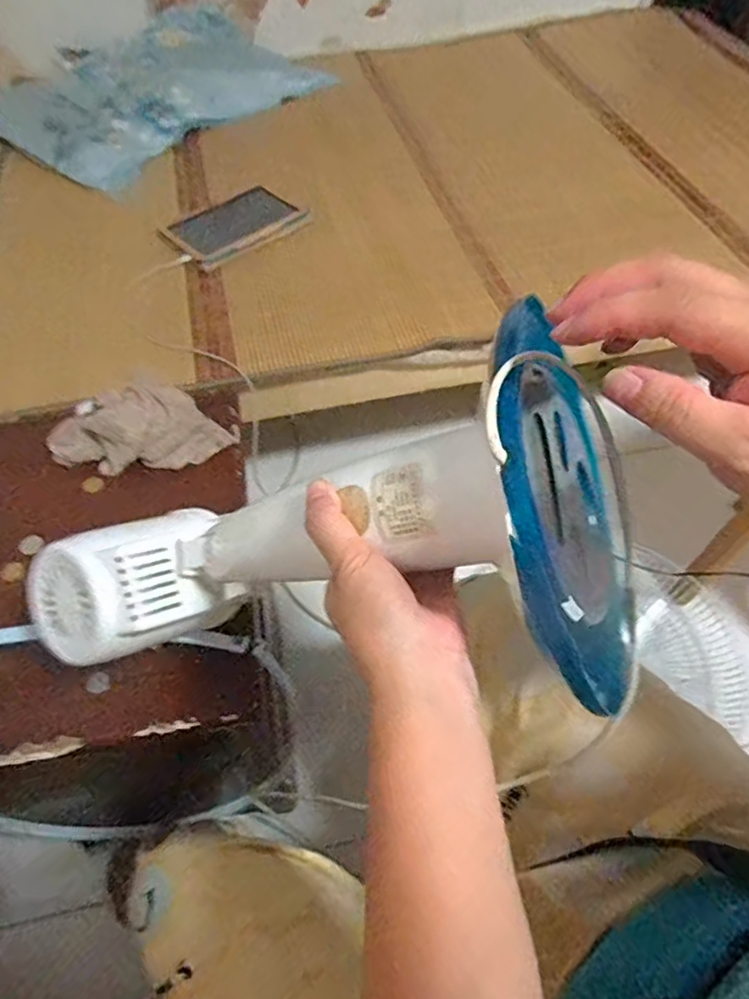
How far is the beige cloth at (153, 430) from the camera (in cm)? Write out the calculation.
Edge pixels: (51, 458), (237, 438)
Actual span ≈ 20.6 cm
Span in pixels = √((237 − 51)² + (458 − 438)²) = 187 px
Focal length ≈ 620 px
Distance = focal length × actual span ÷ span in pixels = 620 × 20.6 ÷ 187 = 68.3 cm
